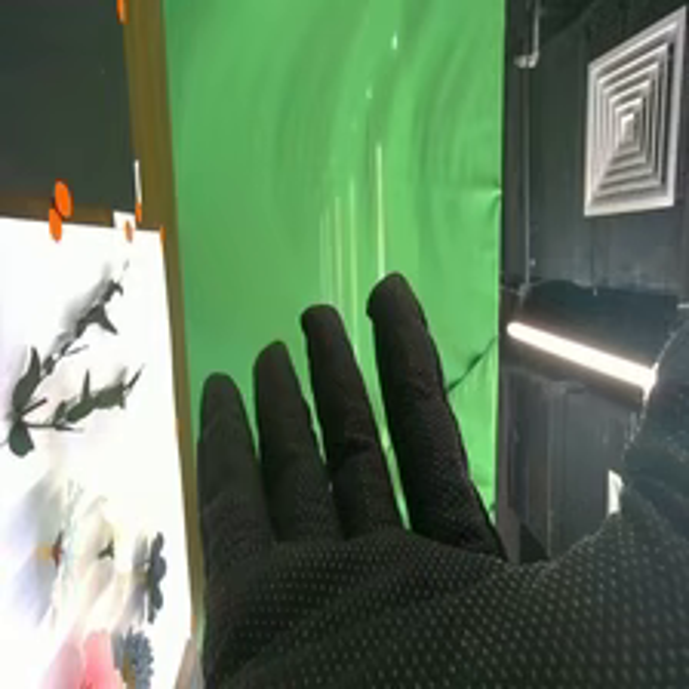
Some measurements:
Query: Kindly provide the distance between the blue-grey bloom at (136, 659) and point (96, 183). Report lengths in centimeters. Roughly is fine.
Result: 22
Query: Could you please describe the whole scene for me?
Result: A black gloved hand with a dotted texture reaches across the view in front of a large green backdrop. On the left is a bright white panel with leafy sprigs and flowers on it, along with some small orange spots near its edge. On the right is a dark area with a lit tube light and a square vent with nested frames.
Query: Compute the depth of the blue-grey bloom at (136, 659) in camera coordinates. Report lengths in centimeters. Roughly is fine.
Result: 28
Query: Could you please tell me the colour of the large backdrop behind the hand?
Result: Green
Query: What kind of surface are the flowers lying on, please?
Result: A bright white panel
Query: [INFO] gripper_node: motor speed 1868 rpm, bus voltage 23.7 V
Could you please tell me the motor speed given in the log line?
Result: The motor speed in the log line is 1868 rpm.
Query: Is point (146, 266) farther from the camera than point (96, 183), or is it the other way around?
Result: point (146, 266)
